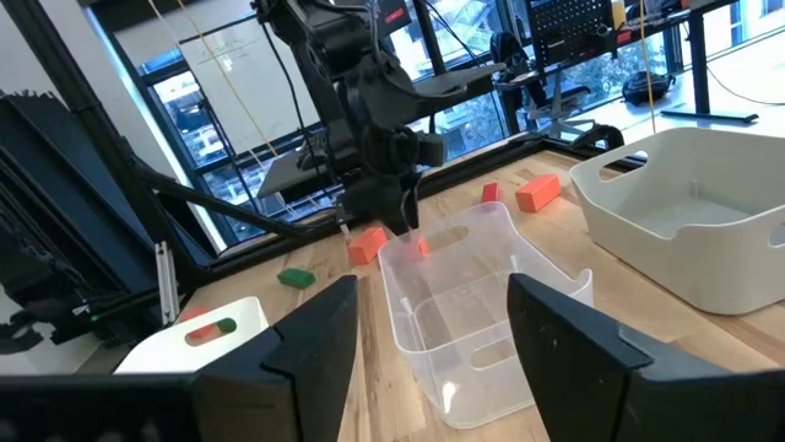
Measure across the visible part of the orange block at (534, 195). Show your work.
Real span ≈ 6.8 cm
Edge pixels: (519, 206), (557, 180)
Span in the image = sqrt((557 - 519)^2 + (206 - 180)^2) = 46 px
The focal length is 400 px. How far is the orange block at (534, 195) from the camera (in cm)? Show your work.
Depth = focal length * real span / span in the image = 400 * 6.8 / 46 = 59.1 cm
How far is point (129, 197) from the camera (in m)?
0.673
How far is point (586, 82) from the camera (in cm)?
328.9
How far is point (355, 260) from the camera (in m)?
0.597
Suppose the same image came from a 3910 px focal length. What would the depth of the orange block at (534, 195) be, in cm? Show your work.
Depth = focal length * real span / span in the image = 3910 * 6.8 / 46 = 578.0 cm
